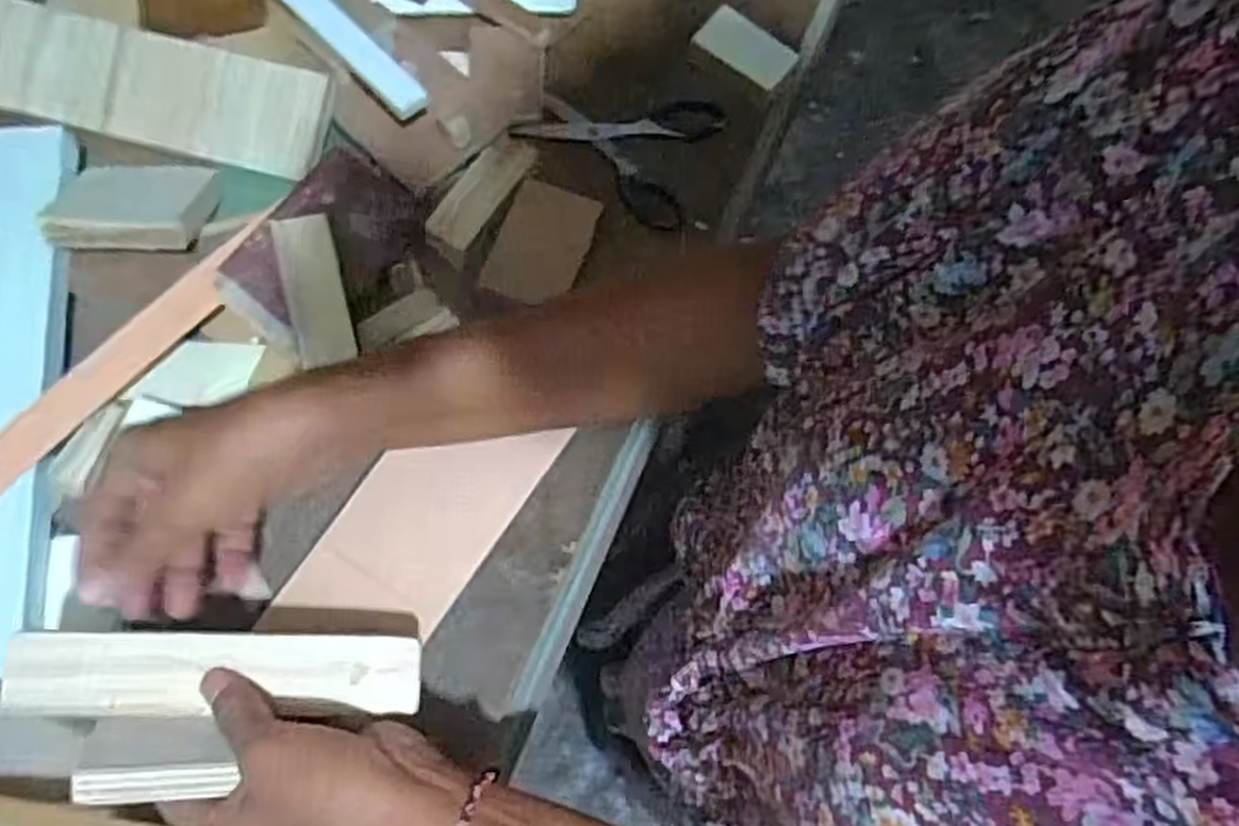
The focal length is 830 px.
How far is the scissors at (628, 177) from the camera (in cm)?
52.7
